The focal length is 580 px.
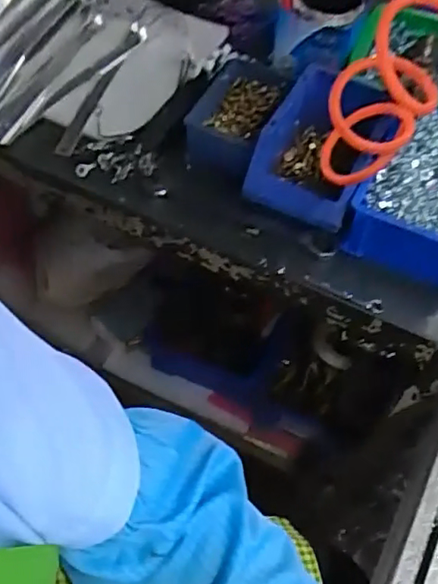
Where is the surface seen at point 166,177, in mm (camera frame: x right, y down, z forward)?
(-61, -124, 714)

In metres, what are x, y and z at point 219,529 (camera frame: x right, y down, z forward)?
(0.000, 0.128, 0.292)

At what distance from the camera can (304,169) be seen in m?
0.724

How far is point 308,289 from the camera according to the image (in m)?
0.617

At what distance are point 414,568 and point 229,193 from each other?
17.55 inches

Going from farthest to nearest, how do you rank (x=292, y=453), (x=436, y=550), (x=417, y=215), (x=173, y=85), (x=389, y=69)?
(x=292, y=453)
(x=173, y=85)
(x=417, y=215)
(x=389, y=69)
(x=436, y=550)

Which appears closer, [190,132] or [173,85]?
[190,132]

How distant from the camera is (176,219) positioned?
2.230 feet

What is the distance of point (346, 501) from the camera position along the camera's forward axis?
976mm

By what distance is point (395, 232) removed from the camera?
2.007 ft

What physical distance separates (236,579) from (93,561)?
0.249ft

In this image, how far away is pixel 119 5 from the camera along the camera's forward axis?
92.3 cm

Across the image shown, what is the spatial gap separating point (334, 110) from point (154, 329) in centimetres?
51.8

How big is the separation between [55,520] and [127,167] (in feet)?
1.733

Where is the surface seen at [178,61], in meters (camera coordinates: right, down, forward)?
(-0.053, -0.288, 0.840)

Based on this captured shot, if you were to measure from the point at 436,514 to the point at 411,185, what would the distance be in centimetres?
32.4

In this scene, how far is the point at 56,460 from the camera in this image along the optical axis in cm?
24.0

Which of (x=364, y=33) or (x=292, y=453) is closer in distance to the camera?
(x=364, y=33)

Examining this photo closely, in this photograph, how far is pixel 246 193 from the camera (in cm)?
66.1

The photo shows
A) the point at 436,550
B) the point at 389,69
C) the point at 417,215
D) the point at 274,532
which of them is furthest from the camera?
the point at 417,215

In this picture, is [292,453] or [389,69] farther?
[292,453]

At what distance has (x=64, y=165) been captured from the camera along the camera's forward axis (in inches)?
27.91

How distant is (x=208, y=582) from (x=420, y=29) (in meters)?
0.756
